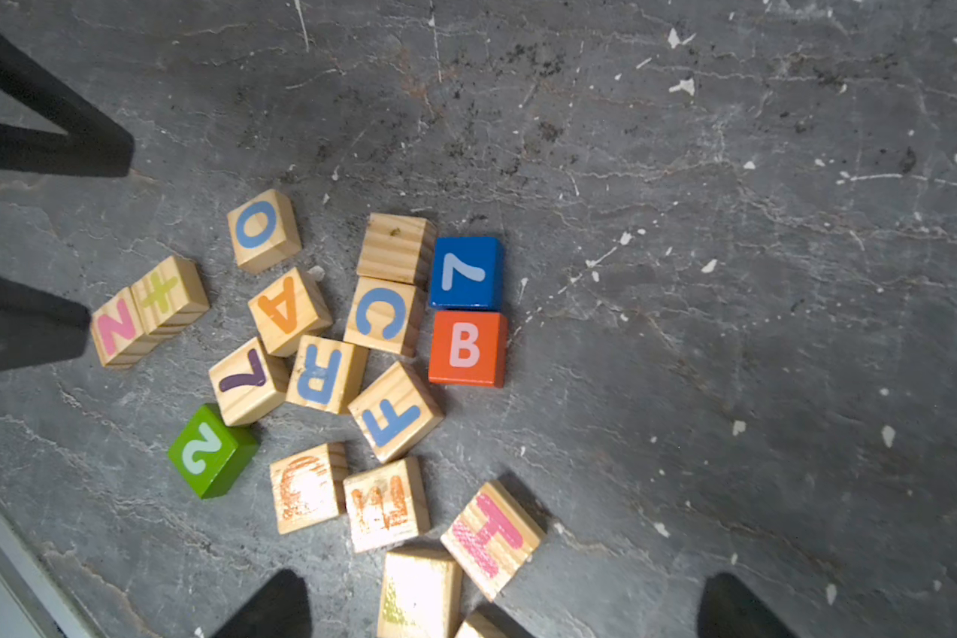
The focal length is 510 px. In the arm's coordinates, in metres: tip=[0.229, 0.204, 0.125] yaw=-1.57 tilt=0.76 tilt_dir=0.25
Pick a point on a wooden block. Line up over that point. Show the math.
Wooden block: at (495, 538)
Going straight down, the gripper lands at: (579, 519)
Offset right in the image ≈ -0.031 m
Offset up in the image ≈ -0.006 m
Image right, in the arm's axes = (cos(yaw), sin(yaw)) = (cos(-1.57), sin(-1.57)) = (0.001, -1.000)
Image up, in the arm's axes = (-sin(yaw), cos(yaw)) = (1.000, 0.001)
Move = offset right × image right + offset up × image up = -0.031 × (0.001, -1.000) + (-0.006) × (1.000, 0.001) = (-0.006, 0.031) m
Goal = tip + move = (0.229, 0.204) + (-0.006, 0.031) = (0.223, 0.235) m
Length of the move = √((-0.006)² + 0.031²) = 0.032 m
Lined up already (within 0.02 m)? 0.032 ≥ 0.02, so no
